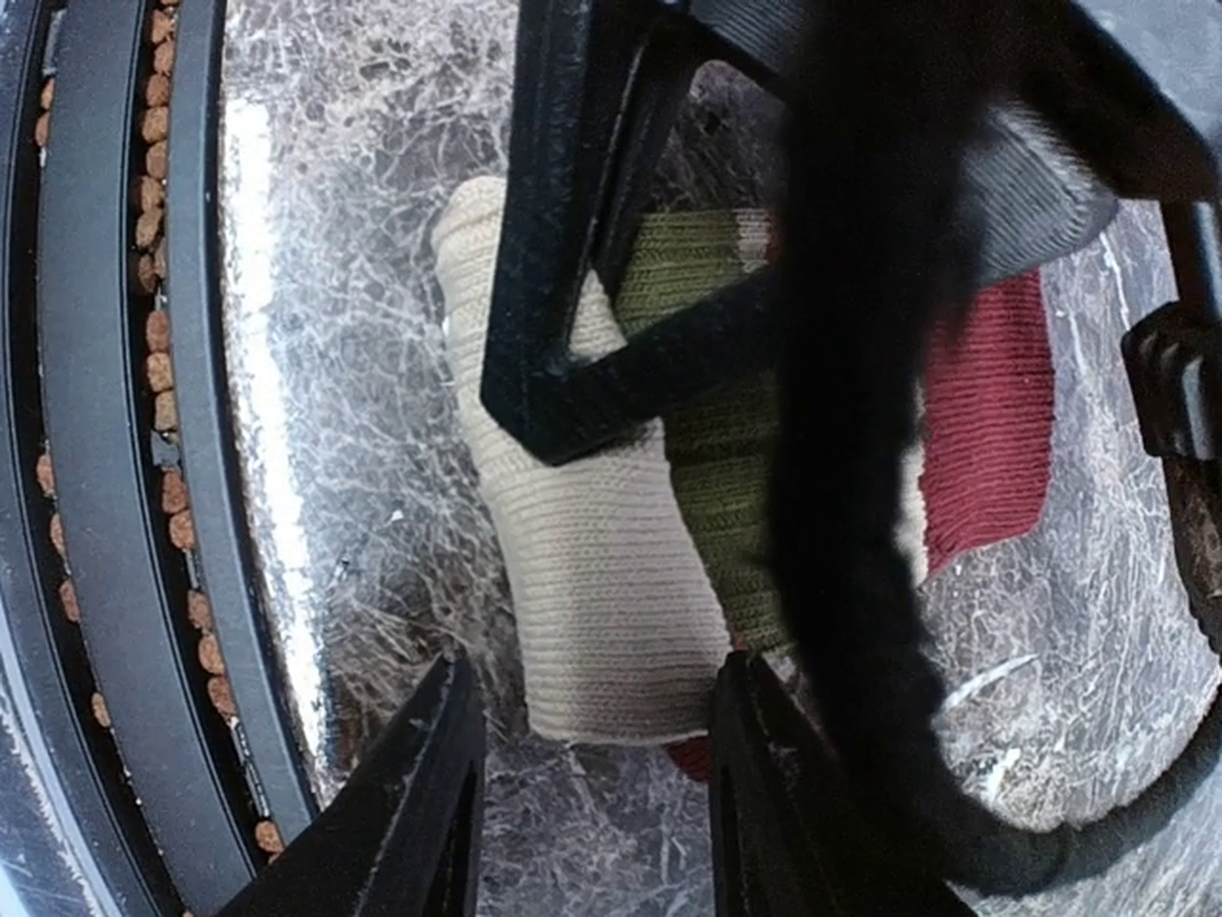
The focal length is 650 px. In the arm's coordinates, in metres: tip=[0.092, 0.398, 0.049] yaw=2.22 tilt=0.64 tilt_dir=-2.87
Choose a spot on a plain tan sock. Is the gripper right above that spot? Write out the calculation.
Plain tan sock: pixel (621, 629)
Going straight down, the gripper lands at: (578, 662)
Error right in the picture ≈ 0.005 m
Error up in the picture ≈ 0.005 m
Picture right, in the arm's axes = (cos(yaw), sin(yaw)) = (cos(2.22), sin(2.22)) = (-0.605, 0.797)
Picture up, in the arm's axes = (-sin(yaw), cos(yaw)) = (-0.797, -0.605)
Move = error right × picture right + error up × picture up = 0.005 × (-0.605, 0.797) + 0.005 × (-0.797, -0.605) = (-0.007, 0.001) m
Target = tip + move = (0.092, 0.398) + (-0.007, 0.001) = (0.085, 0.399) m
Length of the move = √((-0.007)² + 0.001²) = 0.007 m
Lined up (within 0.02 m)? 0.007 < 0.02, so yes
